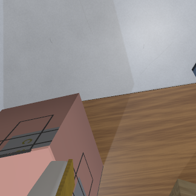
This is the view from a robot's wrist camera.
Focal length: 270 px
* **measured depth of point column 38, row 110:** 18.7 centimetres
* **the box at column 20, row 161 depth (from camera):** 14.1 centimetres
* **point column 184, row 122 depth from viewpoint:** 19.6 centimetres
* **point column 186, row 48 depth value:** 17.6 centimetres
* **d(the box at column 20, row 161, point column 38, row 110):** 5.1 centimetres
